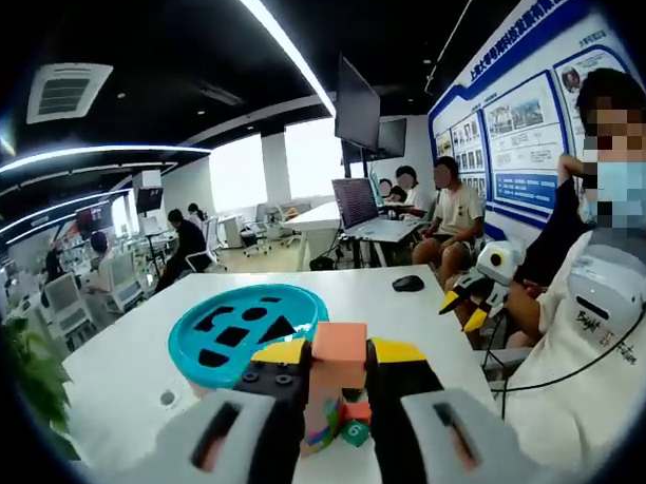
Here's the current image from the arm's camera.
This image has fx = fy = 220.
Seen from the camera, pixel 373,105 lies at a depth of 1.02 m.
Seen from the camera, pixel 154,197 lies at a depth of 2.49 m.
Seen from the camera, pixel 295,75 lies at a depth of 2.64 m.
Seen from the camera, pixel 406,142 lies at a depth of 3.96 m.
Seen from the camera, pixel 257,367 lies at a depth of 0.08 m.
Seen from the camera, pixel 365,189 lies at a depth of 1.12 m.
